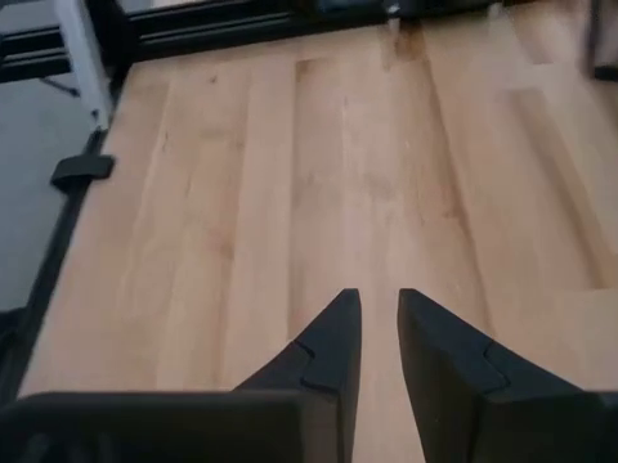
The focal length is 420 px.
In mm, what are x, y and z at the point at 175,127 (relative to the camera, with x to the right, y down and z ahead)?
(-132, -104, 430)

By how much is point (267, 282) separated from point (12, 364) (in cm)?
19.5

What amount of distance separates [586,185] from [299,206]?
227 millimetres

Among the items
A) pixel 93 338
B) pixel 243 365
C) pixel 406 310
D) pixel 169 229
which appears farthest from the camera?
pixel 169 229

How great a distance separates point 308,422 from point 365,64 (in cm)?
43.6

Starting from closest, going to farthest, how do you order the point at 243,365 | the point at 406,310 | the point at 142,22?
the point at 406,310, the point at 243,365, the point at 142,22

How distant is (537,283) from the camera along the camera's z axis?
0.274 metres

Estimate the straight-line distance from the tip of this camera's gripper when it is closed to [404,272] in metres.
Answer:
0.198

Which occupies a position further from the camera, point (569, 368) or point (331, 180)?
point (331, 180)

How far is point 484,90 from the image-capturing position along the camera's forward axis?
1.232ft

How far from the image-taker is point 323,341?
0.074 meters

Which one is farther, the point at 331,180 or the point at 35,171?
the point at 35,171

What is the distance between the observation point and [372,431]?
9.84 inches

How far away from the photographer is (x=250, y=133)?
0.405 m

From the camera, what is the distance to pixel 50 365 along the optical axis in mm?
318

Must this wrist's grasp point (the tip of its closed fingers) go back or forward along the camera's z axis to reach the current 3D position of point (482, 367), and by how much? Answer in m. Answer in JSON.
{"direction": "back", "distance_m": 0.045}

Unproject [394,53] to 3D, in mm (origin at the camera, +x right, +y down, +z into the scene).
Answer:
(89, -185, 426)

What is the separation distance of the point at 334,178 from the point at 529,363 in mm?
301

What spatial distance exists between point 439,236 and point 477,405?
0.262m

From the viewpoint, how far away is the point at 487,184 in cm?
32.3

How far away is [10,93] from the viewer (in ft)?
1.714

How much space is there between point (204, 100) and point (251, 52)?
85 millimetres

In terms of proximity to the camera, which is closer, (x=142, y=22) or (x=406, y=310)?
(x=406, y=310)

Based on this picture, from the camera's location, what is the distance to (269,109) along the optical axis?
0.417 m

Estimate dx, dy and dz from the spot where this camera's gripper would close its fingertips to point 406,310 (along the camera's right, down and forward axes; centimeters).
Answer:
(0.2, -0.1, -1.4)

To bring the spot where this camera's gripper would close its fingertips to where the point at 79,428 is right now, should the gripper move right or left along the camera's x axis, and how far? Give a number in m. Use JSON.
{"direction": "left", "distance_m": 0.039}

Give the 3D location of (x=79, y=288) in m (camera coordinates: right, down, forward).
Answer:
(-0.183, 0.046, 0.349)
